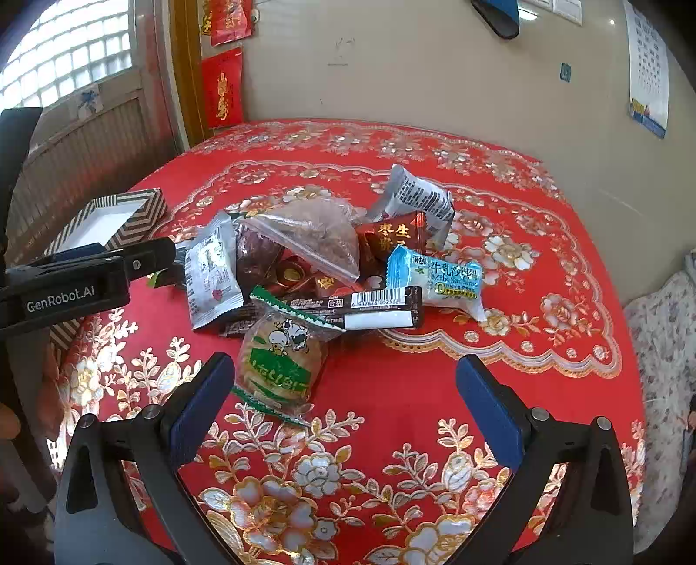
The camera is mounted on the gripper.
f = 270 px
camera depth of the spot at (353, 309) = 162 mm
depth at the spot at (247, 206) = 305 mm
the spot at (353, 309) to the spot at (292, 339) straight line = 42 mm
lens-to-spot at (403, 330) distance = 190 mm
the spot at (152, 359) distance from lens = 168 mm
